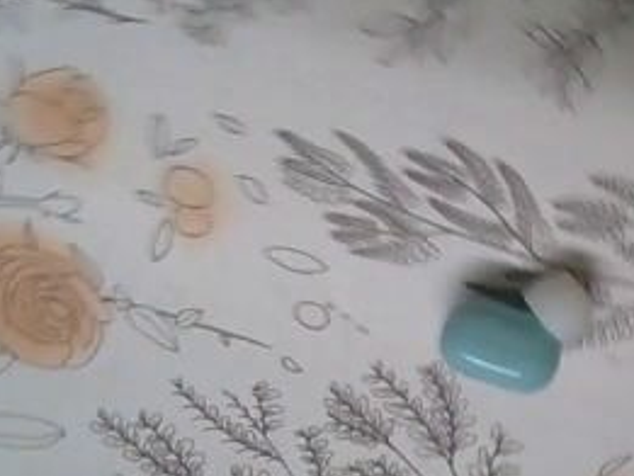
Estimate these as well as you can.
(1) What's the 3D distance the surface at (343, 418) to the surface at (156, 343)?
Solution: Best guess: 3.9 cm.
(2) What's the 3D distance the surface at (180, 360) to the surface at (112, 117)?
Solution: Best guess: 4.8 cm.
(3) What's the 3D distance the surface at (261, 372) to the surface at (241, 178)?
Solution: Best guess: 3.9 cm.
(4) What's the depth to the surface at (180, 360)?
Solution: It's roughly 19.0 cm from the lens.
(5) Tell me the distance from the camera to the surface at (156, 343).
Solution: Maybe 19.0 cm.
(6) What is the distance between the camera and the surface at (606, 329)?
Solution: It's about 16.6 cm away.
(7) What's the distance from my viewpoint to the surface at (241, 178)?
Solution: I'd say 17.3 cm.
